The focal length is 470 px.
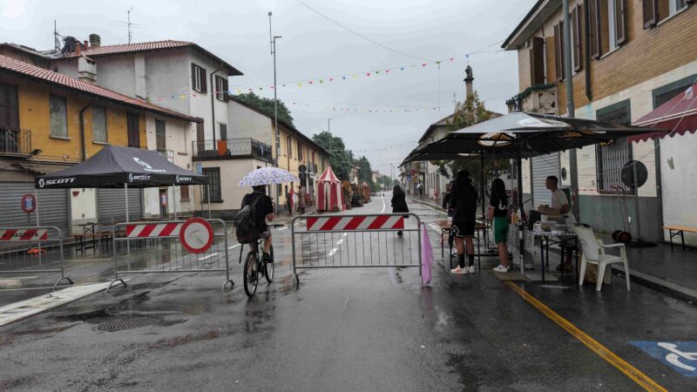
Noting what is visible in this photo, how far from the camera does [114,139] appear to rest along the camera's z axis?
2156cm

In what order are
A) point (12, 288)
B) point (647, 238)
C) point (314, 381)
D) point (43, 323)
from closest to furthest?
point (314, 381), point (43, 323), point (12, 288), point (647, 238)

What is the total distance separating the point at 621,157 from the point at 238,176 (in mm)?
22585

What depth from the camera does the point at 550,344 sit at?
184 inches

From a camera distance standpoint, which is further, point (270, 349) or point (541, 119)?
point (541, 119)

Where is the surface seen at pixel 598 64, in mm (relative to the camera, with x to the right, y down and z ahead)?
(7424, -3912, 13914)

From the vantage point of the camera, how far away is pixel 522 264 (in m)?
8.10

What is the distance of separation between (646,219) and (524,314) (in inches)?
308

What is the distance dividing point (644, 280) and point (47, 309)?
29.8ft

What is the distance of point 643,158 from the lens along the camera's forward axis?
11.6 meters

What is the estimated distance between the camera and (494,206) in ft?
27.5

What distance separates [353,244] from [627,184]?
719 centimetres

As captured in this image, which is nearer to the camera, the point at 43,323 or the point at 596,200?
the point at 43,323

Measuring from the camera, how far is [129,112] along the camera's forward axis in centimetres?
2281

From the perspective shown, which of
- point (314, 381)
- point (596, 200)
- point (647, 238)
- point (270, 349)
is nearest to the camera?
point (314, 381)

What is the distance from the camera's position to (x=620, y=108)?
41.8 feet

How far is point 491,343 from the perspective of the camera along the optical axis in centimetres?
473

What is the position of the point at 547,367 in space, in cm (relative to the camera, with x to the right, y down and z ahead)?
(174, 149, 409)

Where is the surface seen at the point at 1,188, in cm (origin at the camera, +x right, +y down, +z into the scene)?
(-1124, -24, 1520)

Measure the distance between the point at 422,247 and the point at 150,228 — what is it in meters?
4.81

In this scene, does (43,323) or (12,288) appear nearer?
(43,323)

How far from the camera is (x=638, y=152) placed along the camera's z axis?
39.0ft

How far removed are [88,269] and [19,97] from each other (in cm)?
910
